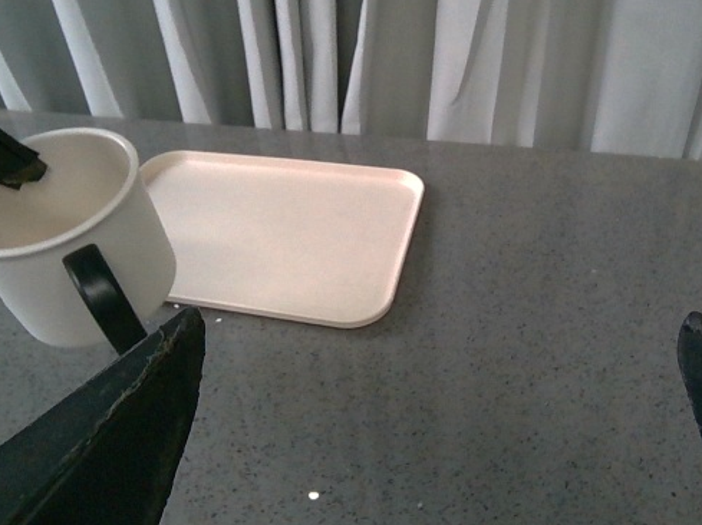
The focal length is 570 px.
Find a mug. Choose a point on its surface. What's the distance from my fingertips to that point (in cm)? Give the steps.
Where the fingertips would meet: at (440, 327), depth ~ 10.0 cm
Mug: at (71, 248), depth ~ 27.1 cm
Forward = object depth - fingertip depth = 27.1 - 10.0 = 17.1 cm
Right of the fingertips ~ -16.3 cm
Down from the fingertips ~ 0.1 cm
Distance = sqrt(forward**2 + right**2 + down**2) = sqrt(17.1**2 + (-16.3)**2 + 0.1**2) = 23.6 cm
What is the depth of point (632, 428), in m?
0.353
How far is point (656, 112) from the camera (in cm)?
60.6
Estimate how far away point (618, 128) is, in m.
0.632
